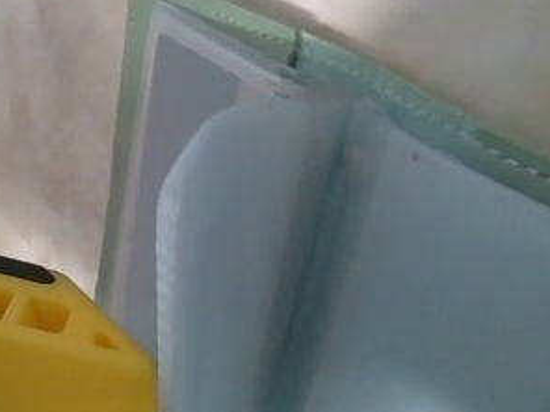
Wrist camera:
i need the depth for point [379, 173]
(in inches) approx. 5.0 in
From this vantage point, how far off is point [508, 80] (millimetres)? approx. 107 mm
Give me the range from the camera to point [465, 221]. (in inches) approx. 4.5 in
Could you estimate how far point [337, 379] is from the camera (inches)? approx. 5.3 in
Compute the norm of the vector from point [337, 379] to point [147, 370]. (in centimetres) approx. 3.7 cm
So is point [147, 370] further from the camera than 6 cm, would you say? yes
